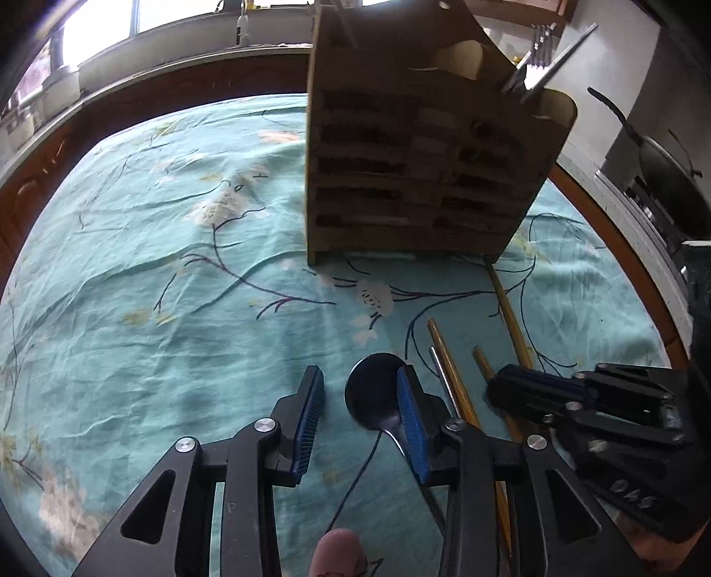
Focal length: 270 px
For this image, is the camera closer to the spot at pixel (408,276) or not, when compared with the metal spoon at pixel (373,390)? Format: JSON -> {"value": false}
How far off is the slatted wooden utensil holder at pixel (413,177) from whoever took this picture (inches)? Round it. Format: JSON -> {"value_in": 6}
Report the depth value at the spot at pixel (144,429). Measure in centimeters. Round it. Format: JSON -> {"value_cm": 10}
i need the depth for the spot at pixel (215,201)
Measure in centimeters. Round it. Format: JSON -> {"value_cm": 20}
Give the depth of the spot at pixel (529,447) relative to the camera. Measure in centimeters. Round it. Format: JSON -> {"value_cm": 6}
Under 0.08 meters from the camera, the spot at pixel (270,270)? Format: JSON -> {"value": false}
